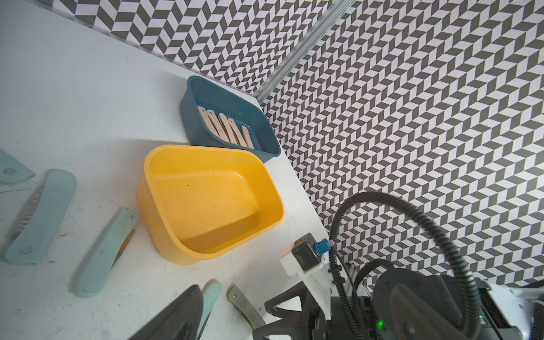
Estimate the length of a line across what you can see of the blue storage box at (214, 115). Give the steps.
Real size ≈ 26.3 cm
Opposite edges: (180, 105), (275, 135)
Apparent size = sqrt((275 - 180)^2 + (135 - 105)^2) = 100 px
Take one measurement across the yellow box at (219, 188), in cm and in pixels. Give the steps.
Real size ≈ 24.8 cm
Opposite edges: (145, 219), (266, 169)
Apparent size = sqrt((266 - 145)^2 + (219 - 169)^2) = 131 px
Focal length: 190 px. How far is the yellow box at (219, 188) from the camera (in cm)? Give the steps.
Depth = focal length * real size / apparent size = 190 * 24.8 / 131 = 36.0 cm
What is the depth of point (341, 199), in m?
0.745
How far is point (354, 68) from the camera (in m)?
0.655
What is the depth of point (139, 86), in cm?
36.0
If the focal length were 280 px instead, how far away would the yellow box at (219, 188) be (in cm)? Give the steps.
Depth = focal length * real size / apparent size = 280 * 24.8 / 131 = 53.0 cm
